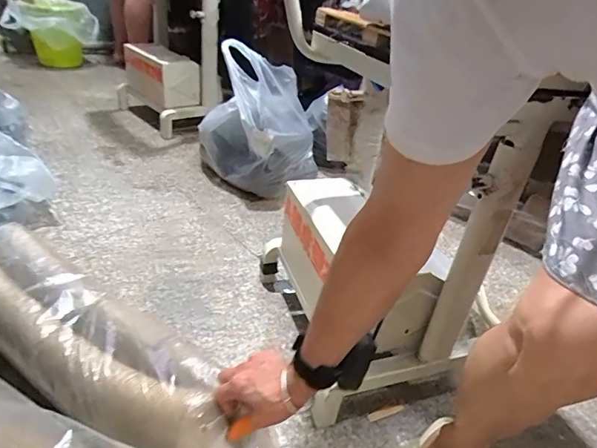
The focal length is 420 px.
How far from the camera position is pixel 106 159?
54.14 inches

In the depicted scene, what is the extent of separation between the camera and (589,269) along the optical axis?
293 millimetres

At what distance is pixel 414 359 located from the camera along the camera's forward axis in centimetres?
66.4

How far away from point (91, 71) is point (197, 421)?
6.525 ft

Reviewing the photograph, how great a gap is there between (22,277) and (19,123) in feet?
2.835

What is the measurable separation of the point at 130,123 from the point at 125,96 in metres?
0.231

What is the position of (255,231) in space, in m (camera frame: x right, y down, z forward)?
(-0.112, 0.018, 1.110)

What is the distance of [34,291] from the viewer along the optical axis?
663 millimetres

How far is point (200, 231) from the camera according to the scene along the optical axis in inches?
42.46

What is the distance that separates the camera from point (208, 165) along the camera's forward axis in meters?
1.353

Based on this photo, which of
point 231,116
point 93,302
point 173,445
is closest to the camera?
point 173,445

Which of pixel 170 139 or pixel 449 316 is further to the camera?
pixel 170 139

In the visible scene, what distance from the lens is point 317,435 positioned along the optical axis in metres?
0.646

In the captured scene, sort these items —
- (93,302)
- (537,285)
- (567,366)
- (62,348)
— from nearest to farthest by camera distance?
(567,366) → (537,285) → (62,348) → (93,302)

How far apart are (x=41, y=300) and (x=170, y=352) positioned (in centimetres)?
23.7

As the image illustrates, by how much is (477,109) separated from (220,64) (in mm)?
1550

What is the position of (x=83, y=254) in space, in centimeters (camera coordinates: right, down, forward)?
(-47.8, 6.8, 95.8)

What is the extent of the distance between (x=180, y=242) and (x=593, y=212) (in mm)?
877

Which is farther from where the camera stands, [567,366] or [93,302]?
[93,302]

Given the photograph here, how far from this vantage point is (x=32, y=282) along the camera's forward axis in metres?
0.704

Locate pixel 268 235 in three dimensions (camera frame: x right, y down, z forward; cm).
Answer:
(-7.7, 3.0, 109.9)

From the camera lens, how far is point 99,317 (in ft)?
2.070

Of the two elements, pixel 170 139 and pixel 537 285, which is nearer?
pixel 537 285
